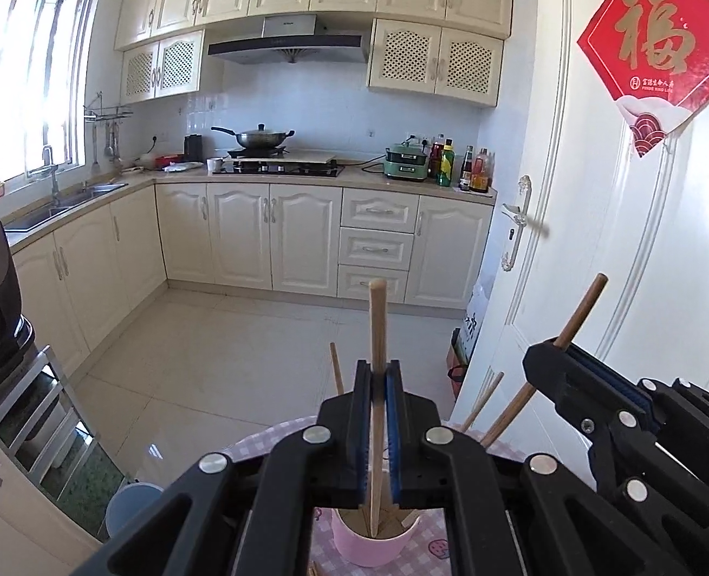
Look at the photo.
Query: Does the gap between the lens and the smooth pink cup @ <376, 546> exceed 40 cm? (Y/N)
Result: N
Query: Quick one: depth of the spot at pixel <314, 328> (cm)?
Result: About 184.8 cm.
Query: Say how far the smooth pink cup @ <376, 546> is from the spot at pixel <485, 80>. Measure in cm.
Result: They're about 207.5 cm apart.
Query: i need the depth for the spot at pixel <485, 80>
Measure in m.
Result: 1.550 m or so.
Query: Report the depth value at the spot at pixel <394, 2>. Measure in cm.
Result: Roughly 130.5 cm.
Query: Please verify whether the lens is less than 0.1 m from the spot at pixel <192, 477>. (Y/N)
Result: Y
